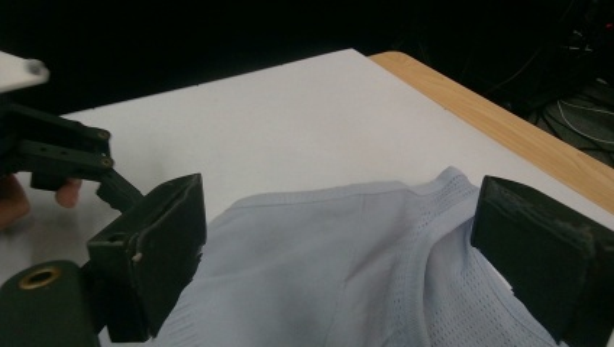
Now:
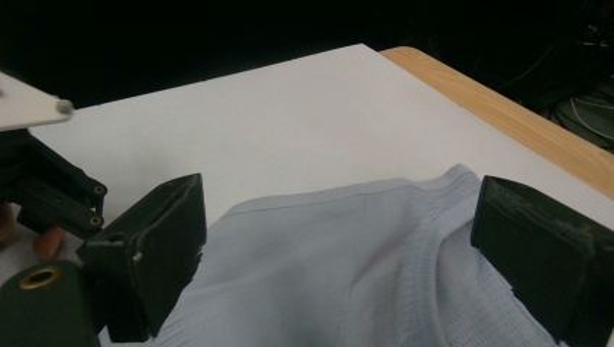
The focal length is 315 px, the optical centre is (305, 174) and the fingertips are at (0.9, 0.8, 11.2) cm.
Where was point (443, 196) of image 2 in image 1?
[435, 201]
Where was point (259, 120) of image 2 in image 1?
[255, 123]
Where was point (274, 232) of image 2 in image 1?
[274, 228]
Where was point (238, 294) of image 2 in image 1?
[241, 285]
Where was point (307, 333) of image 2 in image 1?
[303, 322]
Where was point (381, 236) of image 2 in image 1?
[374, 237]
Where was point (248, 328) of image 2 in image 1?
[250, 317]
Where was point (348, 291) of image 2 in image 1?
[343, 285]
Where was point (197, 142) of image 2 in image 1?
[196, 143]
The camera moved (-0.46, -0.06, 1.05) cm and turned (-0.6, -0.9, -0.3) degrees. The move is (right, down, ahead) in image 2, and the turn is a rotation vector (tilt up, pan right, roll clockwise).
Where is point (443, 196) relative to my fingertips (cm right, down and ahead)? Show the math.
In image 1: (435, 201)
Lens distortion: small
Corrected for the turn = (435, 201) rotated by (0.6, 0.9, 0.3) degrees = (441, 199)
Disparity in y = 199 - 196 = 3 px, too small to triangulate
Estimated depth ≈ 22.7 cm
Right of the camera = (x - centre x) × depth / focal length = (443 - 305) × 22.7 / 315 = 9.9 cm
Down from the camera = (y - centre y) × depth / focal length = (196 - 174) × 22.7 / 315 = 1.6 cm
Offset = (right, down, depth) - fingertips = (9.9, 1.6, 22.7) - (0.9, 0.8, 11.2) = (9.0, 0.8, 11.5) cm
If I closed now, would that point be between the fingertips? no
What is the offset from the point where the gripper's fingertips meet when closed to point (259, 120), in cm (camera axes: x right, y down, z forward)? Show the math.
In image 1: (255, 123)
Lens distortion: small
Corrected for the turn = (255, 123) rotated by (0.6, 0.9, 0.3) degrees = (260, 119)
Disparity in x = 260 - 259 = 1 px, too small to triangulate
Estimated depth ≈ 34.8 cm
Right of the camera = (x - centre x) × depth / focal length = (259 - 305) × 34.8 / 315 = -5.1 cm
Down from the camera = (y - centre y) × depth / focal length = (120 - 174) × 34.8 / 315 = -6.0 cm
Offset = (right, down, depth) - fingertips = (-5.1, -6.0, 34.8) - (0.9, 0.8, 11.2) = (-6.0, -6.8, 23.6) cm
If I closed now, would that point be between the fingertips? no
